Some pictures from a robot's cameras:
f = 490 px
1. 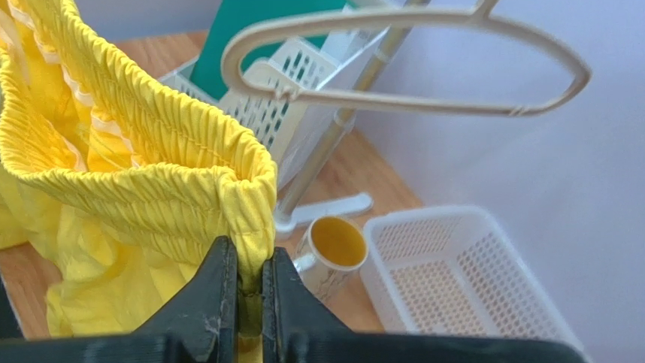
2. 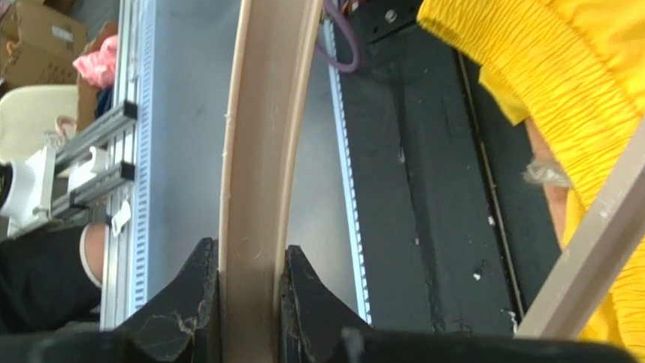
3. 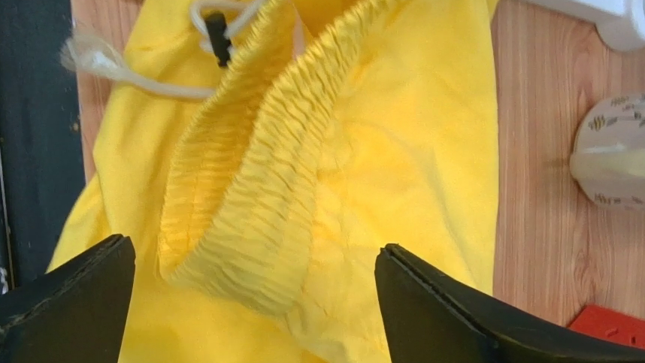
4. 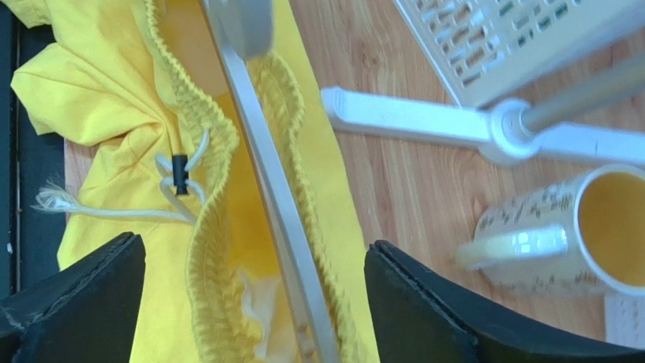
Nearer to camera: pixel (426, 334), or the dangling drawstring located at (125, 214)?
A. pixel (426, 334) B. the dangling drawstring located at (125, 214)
A
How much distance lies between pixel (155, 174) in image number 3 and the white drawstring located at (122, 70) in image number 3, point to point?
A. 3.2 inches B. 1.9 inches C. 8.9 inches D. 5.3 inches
B
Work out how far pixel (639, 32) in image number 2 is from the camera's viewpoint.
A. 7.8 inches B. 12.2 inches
B
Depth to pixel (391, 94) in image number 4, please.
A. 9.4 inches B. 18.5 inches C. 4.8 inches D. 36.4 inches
B
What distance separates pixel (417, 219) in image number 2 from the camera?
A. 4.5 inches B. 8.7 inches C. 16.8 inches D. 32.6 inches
C
